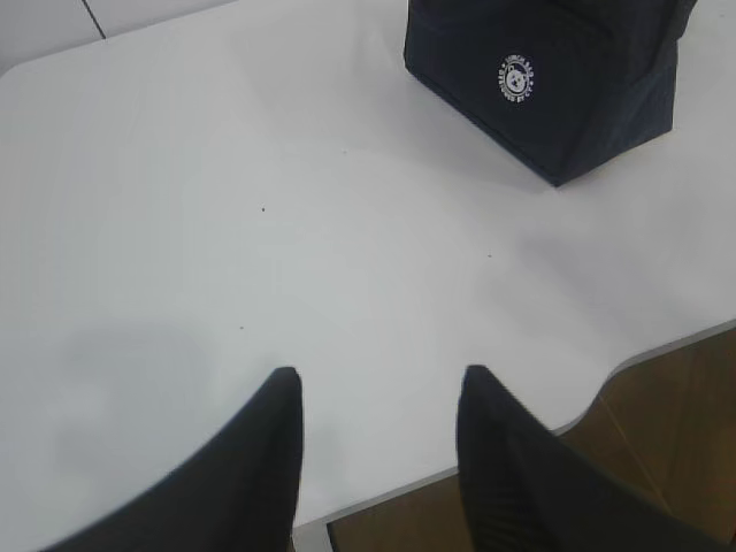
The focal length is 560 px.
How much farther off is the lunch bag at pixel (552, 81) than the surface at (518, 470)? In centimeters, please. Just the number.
26.1

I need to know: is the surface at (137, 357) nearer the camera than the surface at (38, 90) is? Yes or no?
Yes

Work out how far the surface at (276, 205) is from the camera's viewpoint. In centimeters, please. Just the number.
43.7

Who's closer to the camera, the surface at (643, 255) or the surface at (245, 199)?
surface at (643, 255)

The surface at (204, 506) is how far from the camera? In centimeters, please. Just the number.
7.0

